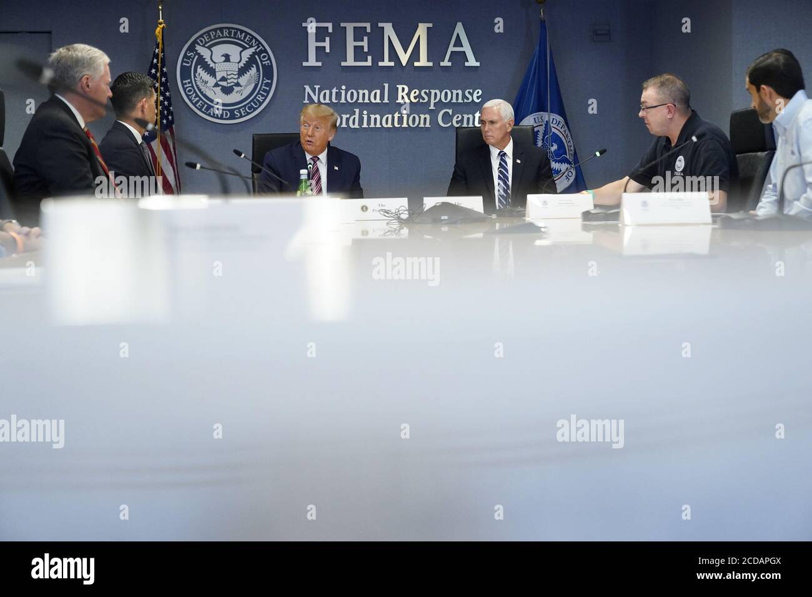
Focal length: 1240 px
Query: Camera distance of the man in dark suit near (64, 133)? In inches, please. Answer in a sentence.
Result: The z-distance from the camera to the man in dark suit near (64, 133) is 149 inches.
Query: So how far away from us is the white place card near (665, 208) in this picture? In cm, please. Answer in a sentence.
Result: Seen from the camera, the white place card near (665, 208) lies at a depth of 407 centimeters.
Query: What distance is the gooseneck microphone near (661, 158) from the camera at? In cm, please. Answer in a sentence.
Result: Looking through the camera, the gooseneck microphone near (661, 158) is about 436 centimeters away.
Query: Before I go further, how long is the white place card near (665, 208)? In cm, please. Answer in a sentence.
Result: At its longest, the white place card near (665, 208) measures roughly 29 centimeters.
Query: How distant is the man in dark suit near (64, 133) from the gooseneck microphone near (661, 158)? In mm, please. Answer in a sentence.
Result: The estimated distance from the man in dark suit near (64, 133) to the gooseneck microphone near (661, 158) is 2021 millimeters.
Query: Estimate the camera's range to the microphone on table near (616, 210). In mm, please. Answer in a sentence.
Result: The microphone on table near (616, 210) is at a depth of 4339 millimeters.
